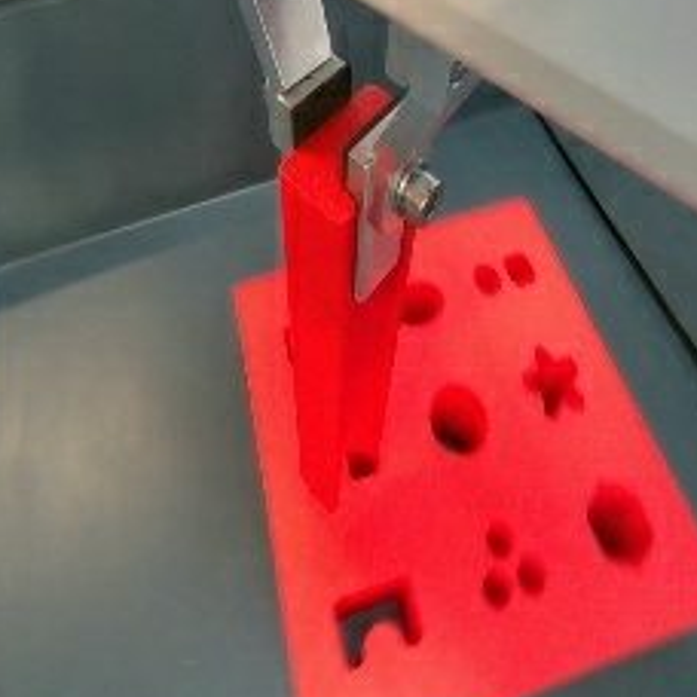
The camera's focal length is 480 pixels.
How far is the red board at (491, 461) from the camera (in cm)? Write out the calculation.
Real size ≈ 22.6 cm
Edge pixels: (273, 529), (638, 416)
Apparent size = sqrt((638 - 273)^2 + (529 - 416)^2) = 382 px
Distance = focal length * real size / apparent size = 480 * 22.6 / 382 = 28.4 cm
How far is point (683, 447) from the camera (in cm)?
33.0
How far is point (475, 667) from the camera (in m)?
0.237
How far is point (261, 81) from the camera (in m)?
0.404
